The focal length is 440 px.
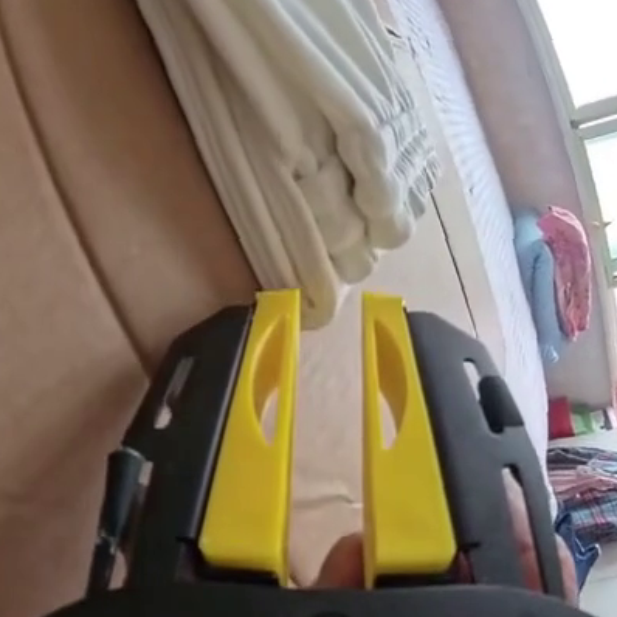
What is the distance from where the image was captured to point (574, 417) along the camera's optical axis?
3.655 metres

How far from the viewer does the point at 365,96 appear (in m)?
0.277

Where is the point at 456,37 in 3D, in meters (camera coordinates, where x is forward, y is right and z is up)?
(2.628, 1.022, 1.899)

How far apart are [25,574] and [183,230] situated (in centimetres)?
18.1

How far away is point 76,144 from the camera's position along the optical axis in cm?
18.4

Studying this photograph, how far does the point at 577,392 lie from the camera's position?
354.3cm

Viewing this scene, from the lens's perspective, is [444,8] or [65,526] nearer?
[65,526]

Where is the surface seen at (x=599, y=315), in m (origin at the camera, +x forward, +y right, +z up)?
(3.106, 2.368, -0.063)

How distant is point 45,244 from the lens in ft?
0.543

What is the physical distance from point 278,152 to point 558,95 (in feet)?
10.528

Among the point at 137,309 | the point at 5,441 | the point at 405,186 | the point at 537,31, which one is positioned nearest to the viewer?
the point at 5,441

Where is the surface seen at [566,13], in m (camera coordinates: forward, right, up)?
(2.310, 1.772, 2.056)

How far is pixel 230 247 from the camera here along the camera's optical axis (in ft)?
0.865

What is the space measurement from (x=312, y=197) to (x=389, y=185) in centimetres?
5.0

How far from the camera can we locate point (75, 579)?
141 mm

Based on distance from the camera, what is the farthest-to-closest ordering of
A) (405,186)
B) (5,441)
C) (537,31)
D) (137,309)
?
(537,31)
(405,186)
(137,309)
(5,441)

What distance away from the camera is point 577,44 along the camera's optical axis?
237.8 centimetres

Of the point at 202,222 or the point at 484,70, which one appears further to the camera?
the point at 484,70

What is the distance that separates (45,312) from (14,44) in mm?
128

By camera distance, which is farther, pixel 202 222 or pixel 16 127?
pixel 202 222

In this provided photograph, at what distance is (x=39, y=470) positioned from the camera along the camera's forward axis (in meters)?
0.144

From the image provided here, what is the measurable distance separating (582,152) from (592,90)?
469 mm

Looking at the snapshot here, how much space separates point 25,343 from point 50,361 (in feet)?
0.041
